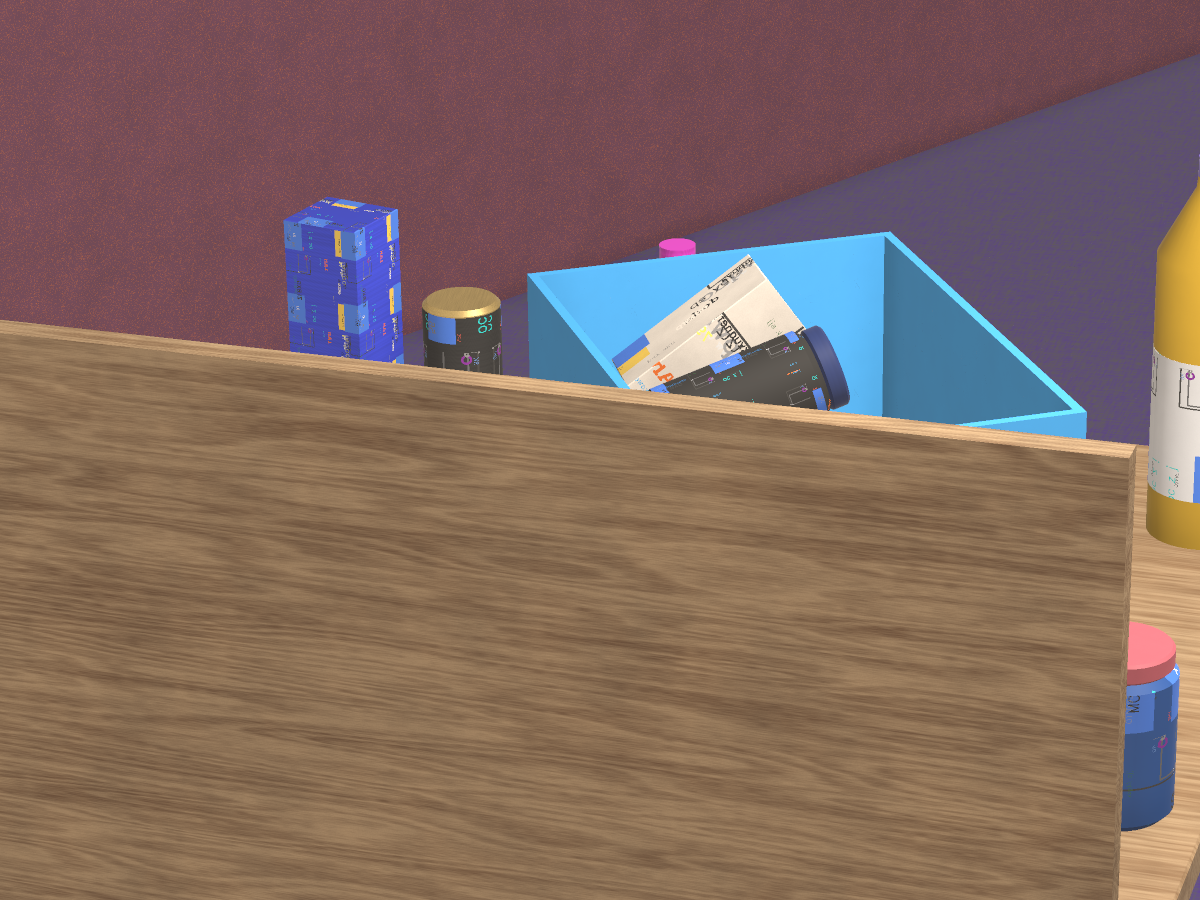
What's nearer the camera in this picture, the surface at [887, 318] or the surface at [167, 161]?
The surface at [887, 318].

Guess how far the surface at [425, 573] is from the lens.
228 centimetres.

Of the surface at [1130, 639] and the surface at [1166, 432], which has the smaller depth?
The surface at [1130, 639].

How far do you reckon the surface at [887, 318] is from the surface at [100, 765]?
91 centimetres.

